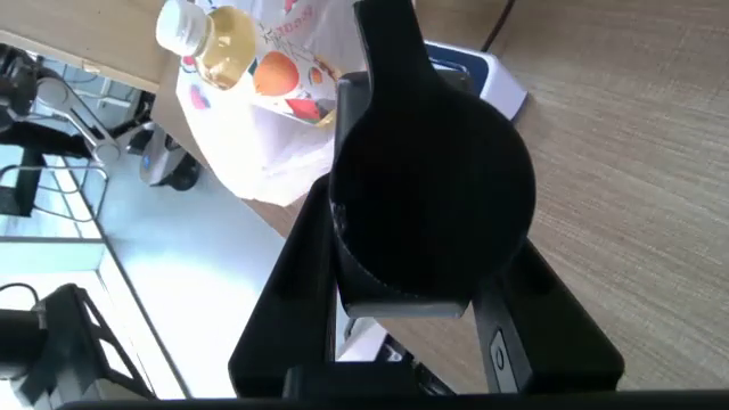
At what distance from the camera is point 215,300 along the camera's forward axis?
1731mm

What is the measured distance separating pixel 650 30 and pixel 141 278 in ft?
8.363

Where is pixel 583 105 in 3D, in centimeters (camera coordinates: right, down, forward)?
(15.3, -6.9, 25.8)

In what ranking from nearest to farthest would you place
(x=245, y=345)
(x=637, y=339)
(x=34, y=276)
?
1. (x=245, y=345)
2. (x=637, y=339)
3. (x=34, y=276)

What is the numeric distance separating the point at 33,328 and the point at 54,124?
10.201 ft

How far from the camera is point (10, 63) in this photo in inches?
54.69

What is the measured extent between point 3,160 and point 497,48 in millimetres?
3327

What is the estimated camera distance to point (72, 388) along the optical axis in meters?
0.438

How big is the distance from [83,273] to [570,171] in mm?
3124

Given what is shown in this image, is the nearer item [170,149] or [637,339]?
[637,339]

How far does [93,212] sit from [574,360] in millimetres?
3483

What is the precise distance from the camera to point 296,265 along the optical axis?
0.295 ft

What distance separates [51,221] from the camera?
2.659 m

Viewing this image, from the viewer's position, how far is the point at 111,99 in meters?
2.432

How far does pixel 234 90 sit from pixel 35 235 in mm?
3083

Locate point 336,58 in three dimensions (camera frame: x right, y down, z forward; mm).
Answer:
(-30, -156, 400)

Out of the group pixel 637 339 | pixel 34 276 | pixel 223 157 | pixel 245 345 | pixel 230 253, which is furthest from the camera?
pixel 34 276

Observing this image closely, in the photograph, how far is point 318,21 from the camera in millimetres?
423

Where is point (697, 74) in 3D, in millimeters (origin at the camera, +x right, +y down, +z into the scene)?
(200, -78, 222)

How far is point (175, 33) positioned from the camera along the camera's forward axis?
0.888 ft

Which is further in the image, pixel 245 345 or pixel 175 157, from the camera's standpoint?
pixel 175 157

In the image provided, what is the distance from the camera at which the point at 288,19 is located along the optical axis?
1.385 feet
